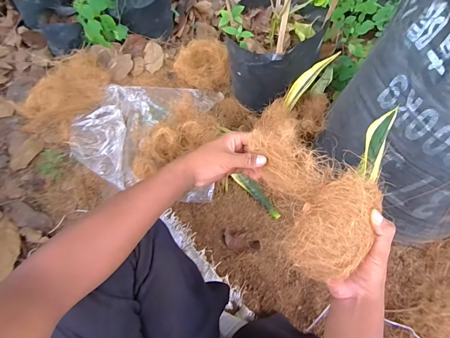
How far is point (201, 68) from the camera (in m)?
0.779
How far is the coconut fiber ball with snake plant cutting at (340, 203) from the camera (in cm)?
39.3
